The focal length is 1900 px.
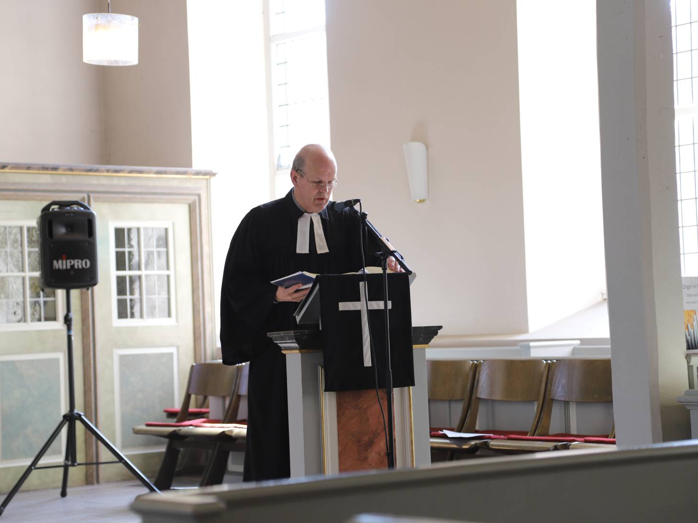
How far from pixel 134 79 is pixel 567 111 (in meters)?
5.36

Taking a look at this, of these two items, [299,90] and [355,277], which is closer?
[355,277]

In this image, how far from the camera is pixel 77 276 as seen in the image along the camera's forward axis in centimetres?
1245

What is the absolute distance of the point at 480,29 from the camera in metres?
12.8

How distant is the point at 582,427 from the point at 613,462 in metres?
6.70

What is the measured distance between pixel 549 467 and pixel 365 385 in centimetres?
318

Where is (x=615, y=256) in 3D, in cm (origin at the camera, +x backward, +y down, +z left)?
(-666, -2, -94)

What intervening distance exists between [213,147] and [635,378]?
10.1 meters

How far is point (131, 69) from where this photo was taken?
1710cm

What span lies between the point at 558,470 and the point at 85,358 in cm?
1120

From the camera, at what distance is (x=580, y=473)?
10.7 ft

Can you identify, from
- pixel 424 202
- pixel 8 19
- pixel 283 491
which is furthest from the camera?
pixel 8 19

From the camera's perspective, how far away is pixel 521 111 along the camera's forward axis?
488 inches

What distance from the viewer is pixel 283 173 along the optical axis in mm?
16856

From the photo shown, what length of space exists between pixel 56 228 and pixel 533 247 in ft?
10.3

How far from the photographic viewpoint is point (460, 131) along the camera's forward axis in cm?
1301

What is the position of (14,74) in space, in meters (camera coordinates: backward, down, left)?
(-16.21, -1.60, 2.87)

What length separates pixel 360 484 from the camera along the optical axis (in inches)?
109

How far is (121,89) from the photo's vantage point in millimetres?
17253

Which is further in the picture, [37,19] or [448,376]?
[37,19]

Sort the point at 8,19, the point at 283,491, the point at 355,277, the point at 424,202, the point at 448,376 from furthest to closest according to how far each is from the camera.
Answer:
the point at 8,19, the point at 424,202, the point at 448,376, the point at 355,277, the point at 283,491

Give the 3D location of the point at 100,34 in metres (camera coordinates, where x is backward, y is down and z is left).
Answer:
(-13.56, -1.63, 1.78)

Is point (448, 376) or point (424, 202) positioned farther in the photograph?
point (424, 202)
